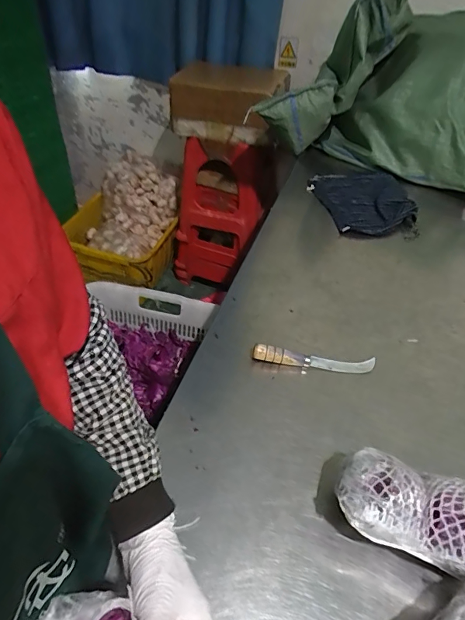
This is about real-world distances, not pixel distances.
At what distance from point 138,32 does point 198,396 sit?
1.620 m

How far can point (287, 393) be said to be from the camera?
656 millimetres

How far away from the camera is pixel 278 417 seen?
23.95 inches

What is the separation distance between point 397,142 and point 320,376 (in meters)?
0.815

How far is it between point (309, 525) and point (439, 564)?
0.146 m

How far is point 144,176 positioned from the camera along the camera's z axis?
1872 mm

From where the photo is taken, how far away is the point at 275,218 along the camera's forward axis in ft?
3.613

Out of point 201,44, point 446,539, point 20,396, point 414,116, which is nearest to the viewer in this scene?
point 20,396

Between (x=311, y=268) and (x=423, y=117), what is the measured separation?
559 millimetres

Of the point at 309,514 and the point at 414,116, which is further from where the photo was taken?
the point at 414,116

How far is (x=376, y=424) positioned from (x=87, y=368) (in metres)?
0.454

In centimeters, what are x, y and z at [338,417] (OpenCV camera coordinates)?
(16.4, 16.5, 63.6)

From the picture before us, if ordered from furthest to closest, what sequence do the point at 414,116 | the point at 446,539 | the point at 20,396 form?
the point at 414,116, the point at 446,539, the point at 20,396

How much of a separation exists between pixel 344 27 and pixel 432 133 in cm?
37.0

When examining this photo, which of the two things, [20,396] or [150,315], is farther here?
[150,315]

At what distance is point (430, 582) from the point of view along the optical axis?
19.00 inches

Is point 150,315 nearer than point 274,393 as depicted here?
No

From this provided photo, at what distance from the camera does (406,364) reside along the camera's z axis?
720 millimetres

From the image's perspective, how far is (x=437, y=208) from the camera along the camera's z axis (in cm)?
118.3

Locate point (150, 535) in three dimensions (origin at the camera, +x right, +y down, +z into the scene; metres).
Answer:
(-0.074, 0.204, 0.372)

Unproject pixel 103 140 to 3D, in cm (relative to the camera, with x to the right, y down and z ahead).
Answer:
(-63.7, -83.3, 202.9)

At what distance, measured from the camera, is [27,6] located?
44.95 inches

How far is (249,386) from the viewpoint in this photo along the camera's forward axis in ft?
2.143
